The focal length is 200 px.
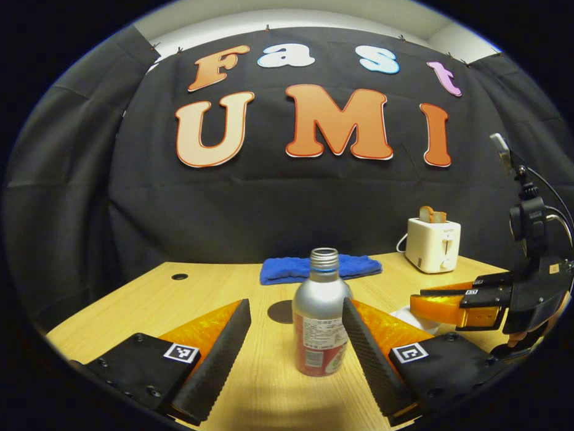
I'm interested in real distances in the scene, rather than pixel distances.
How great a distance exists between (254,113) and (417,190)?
60.1 centimetres

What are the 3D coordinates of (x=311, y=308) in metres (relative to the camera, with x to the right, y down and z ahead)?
(0.019, 0.084, 0.140)

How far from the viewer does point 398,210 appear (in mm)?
578

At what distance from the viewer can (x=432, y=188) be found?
56.0cm

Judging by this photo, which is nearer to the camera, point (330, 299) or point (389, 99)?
point (330, 299)

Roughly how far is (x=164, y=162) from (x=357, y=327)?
678mm

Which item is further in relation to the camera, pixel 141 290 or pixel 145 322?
pixel 141 290

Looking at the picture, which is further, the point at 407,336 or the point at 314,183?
the point at 314,183

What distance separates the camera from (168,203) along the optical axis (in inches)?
21.45

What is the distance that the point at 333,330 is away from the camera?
137 mm

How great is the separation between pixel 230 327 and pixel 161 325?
0.272 m

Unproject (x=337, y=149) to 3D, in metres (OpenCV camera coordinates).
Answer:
(0.143, -0.215, 0.523)

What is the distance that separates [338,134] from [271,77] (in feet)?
1.039

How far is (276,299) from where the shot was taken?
1.204 ft

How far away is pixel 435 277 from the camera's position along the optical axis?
14.58 inches

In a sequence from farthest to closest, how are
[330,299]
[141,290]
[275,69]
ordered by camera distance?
[275,69] > [141,290] > [330,299]

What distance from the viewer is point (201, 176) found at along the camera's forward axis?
53.2 cm

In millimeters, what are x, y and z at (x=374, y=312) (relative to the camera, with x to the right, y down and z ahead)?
(58, 74, 107)

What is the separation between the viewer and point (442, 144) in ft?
1.674

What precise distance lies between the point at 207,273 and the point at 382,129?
2.357 ft

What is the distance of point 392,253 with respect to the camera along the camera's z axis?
623mm

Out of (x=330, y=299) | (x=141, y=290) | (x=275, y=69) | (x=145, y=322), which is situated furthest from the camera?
(x=275, y=69)

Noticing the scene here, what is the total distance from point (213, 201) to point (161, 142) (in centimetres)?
31.5
